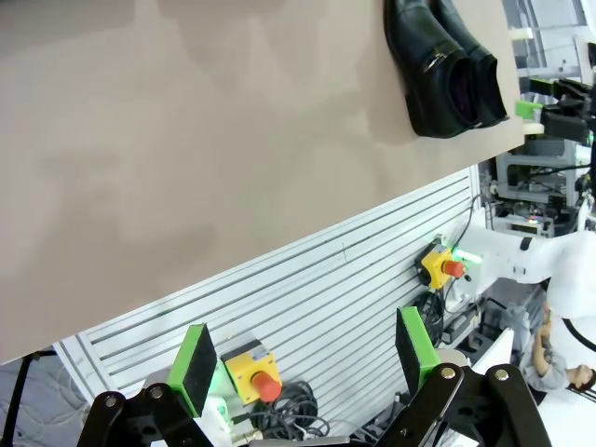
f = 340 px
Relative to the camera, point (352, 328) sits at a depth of 692 mm.
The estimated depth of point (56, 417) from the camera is 975 mm.
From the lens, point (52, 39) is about 222 mm away.
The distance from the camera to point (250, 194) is 370 mm.
